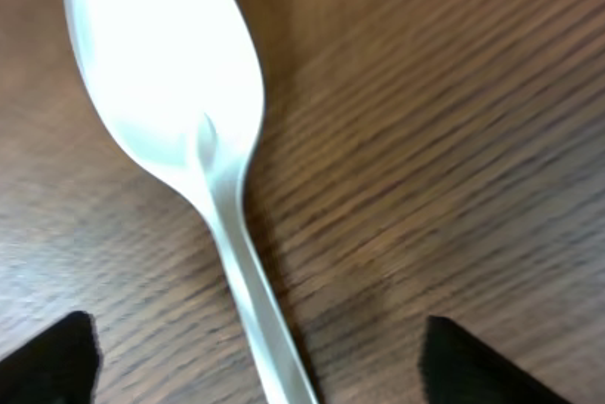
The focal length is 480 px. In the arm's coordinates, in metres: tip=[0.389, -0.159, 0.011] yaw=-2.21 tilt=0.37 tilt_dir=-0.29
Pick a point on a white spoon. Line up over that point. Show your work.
White spoon: at (184, 104)
Where the gripper would land: (269, 302)
Error right in the picture ≈ -0.020 m
Error up in the picture ≈ 0.046 m
Picture right, in the arm's axes = (cos(yaw), sin(yaw)) = (cos(-2.21), sin(-2.21)) = (-0.597, -0.803)
Picture up, in the arm's axes = (-sin(yaw), cos(yaw)) = (0.803, -0.597)
Move = error right × picture right + error up × picture up = -0.020 × (-0.597, -0.803) + 0.046 × (0.803, -0.597) = (0.049, -0.011) m
New position = tip + move = (0.389, -0.159) + (0.049, -0.011) = (0.438, -0.170) m
Length of the move = √(0.049² + (-0.011)²) = 0.050 m
Lined up before the move (within 0.02 m)? 0.050 ≥ 0.02, so no
